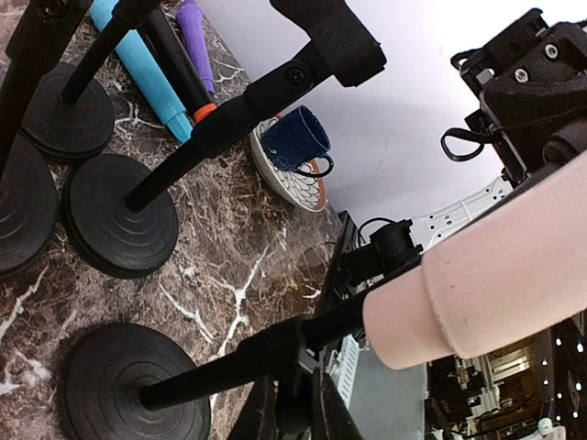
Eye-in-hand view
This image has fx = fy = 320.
Horizontally in the frame, is the hand to the right or left of the blue cup at (296, 141)?
Left.

To get to the blue cup at (296, 141), must the black stand at (27, 188) move right or left in the picture?
Right.

Say the robot moves its gripper 2 in forward in the direction it's pointing. Would the fingertips end up past where they'd be level with the black stand at (27, 188)? Reply YES or NO.
NO.

